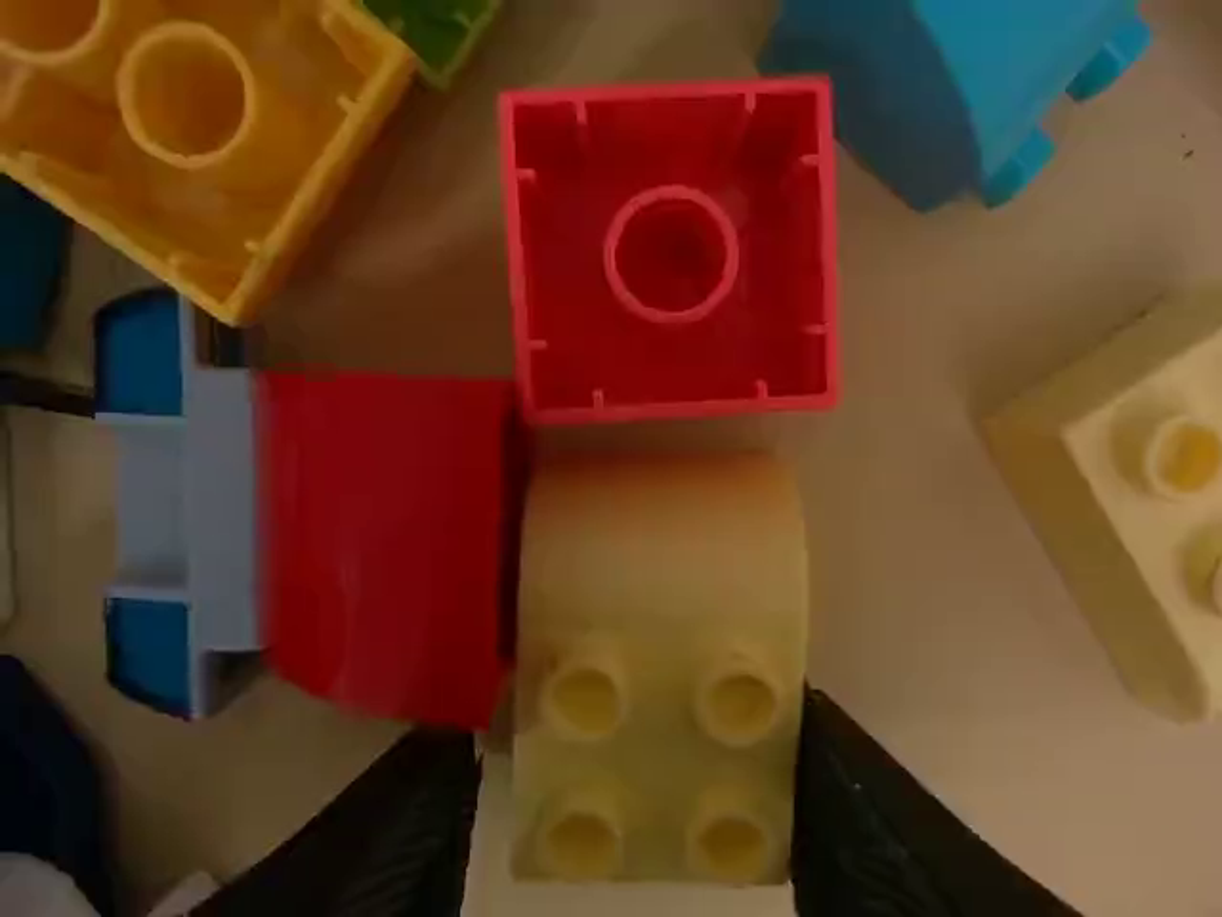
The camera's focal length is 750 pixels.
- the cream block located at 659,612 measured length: 47 millimetres.
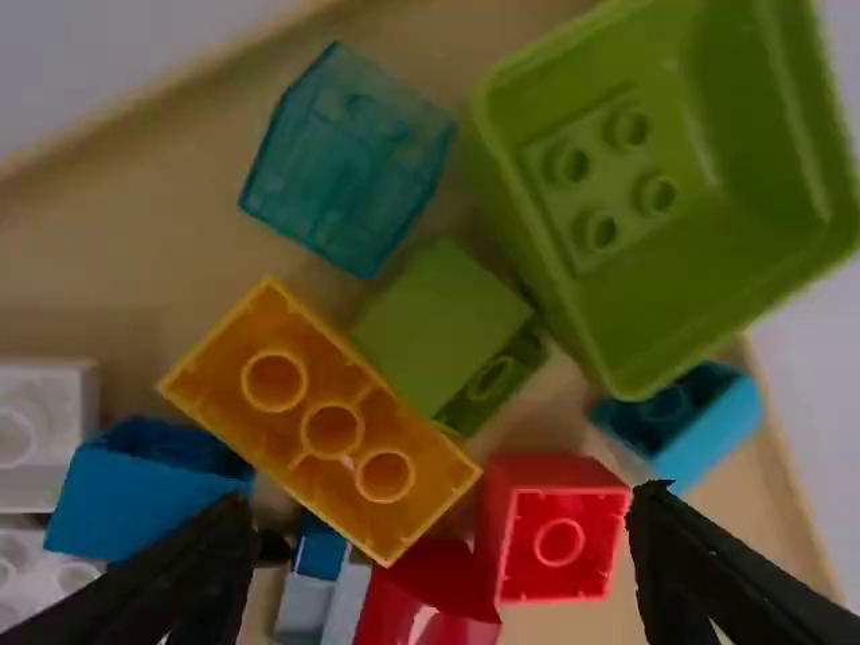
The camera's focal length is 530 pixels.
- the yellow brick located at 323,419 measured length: 66 millimetres.
